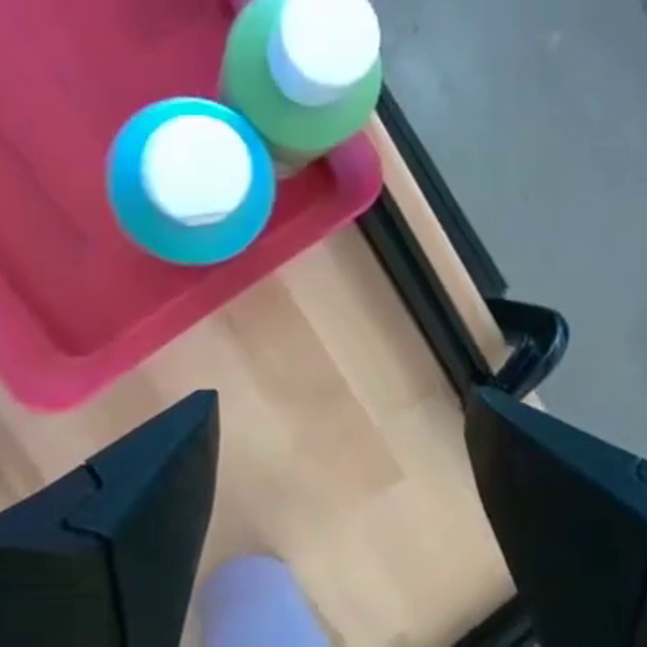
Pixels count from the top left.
For the green bottle at (x=301, y=79) to have a smaller x coordinate than the blue bottle at (x=189, y=177), which way must the x-axis increase across the image: left or right? Answer: left
In the image, which direction should the blue bottle at (x=189, y=177) be nudged to increase its distance from the green bottle at (x=301, y=79), left or right? Answer: left
If you slide a sheet of paper down over the printed photo from its top edge, which of the green bottle at (x=301, y=79) or the blue bottle at (x=189, y=177) gets hidden first? Answer: the green bottle
